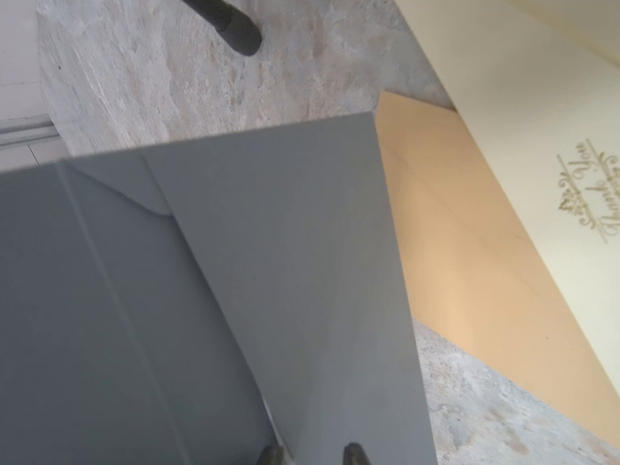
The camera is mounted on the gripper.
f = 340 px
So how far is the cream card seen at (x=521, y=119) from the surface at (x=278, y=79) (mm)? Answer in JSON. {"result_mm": 142}
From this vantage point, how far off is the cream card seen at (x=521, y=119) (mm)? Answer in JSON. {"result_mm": 138}
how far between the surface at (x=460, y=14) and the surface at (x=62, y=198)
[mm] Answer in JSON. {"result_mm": 150}
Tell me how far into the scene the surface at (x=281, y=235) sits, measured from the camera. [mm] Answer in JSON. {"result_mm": 103}
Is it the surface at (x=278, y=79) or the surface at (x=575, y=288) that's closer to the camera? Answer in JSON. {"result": "surface at (x=575, y=288)"}
